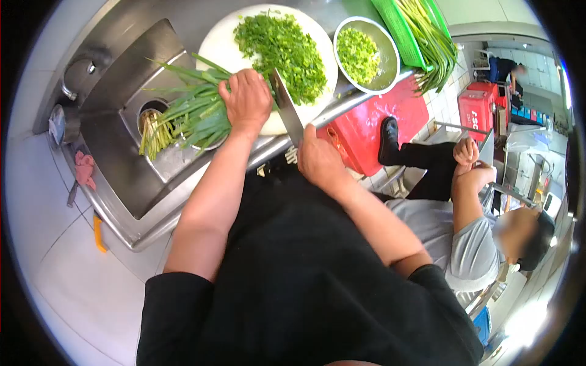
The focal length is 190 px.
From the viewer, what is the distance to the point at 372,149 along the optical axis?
95.9cm

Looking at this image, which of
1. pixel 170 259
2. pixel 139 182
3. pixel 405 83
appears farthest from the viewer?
pixel 405 83

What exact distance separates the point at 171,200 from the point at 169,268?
396 millimetres

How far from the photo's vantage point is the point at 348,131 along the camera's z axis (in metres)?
0.879

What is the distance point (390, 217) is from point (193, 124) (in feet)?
1.510

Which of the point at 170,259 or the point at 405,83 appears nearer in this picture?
the point at 170,259

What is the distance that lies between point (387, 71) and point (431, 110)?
189.9 cm

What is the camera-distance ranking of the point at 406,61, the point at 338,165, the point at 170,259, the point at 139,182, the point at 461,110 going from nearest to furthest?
1. the point at 170,259
2. the point at 338,165
3. the point at 406,61
4. the point at 139,182
5. the point at 461,110

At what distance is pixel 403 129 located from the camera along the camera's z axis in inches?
38.49

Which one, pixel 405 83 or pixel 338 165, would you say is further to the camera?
pixel 405 83

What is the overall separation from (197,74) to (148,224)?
534 millimetres

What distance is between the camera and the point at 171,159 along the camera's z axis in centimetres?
79.5

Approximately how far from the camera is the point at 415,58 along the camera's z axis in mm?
497

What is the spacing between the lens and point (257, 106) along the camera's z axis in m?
0.375

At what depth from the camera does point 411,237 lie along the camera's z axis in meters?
0.290

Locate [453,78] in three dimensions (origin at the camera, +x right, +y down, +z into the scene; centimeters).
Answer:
(233.8, -138.3, 173.0)

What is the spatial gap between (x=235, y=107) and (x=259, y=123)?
6.3 centimetres

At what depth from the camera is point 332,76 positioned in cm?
44.6

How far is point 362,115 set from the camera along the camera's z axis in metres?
0.898

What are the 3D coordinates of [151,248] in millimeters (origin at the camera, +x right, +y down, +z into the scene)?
(-543, 289, 522)

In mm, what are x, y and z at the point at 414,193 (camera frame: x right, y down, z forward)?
(545, 90, 722)

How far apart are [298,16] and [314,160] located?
15.43 inches

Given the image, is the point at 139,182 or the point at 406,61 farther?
the point at 139,182
